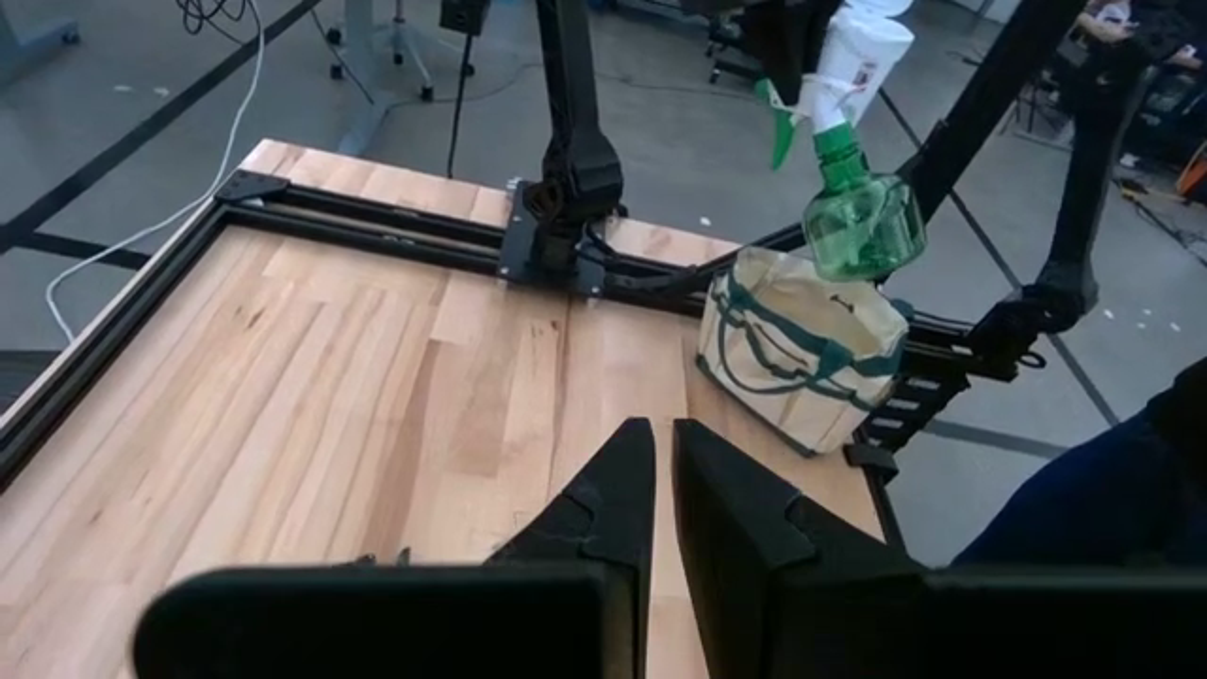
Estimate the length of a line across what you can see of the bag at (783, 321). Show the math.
Physical size: about 18.5 cm
Opposite edges: (727, 274), (879, 401)
Apparent size = sqrt((879 - 727)^2 + (401 - 274)^2) = 198 px
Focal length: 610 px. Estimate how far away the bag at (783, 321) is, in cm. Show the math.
Depth = focal length * physical size / apparent size = 610 * 18.5 / 198 = 57.0 cm
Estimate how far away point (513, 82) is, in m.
3.072
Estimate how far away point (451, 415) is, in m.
0.570
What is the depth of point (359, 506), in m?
0.488
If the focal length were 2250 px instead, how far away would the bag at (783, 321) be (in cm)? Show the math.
Depth = focal length * physical size / apparent size = 2250 * 18.5 / 198 = 210.2 cm
